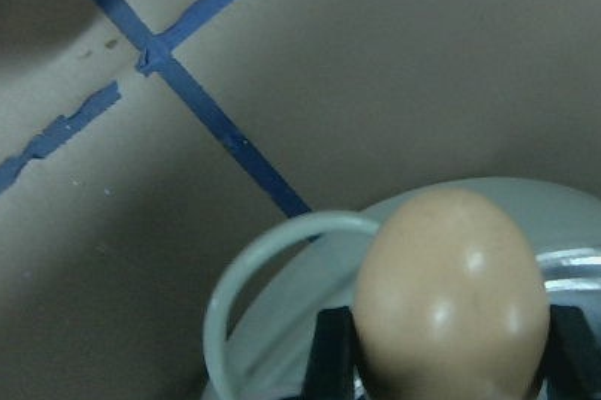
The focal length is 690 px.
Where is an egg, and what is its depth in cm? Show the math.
Pixel: (452, 306)
Opposite edges: (355, 323), (548, 323)
Size in pixels = 548 - 355 = 193 px
Physical size: about 4.0 cm
Distance from the camera = focal length * physical size / size in pixels = 690 * 4.0 / 193 = 14.3 cm
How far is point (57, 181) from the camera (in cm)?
29.5
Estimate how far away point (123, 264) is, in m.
0.301
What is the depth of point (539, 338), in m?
0.142
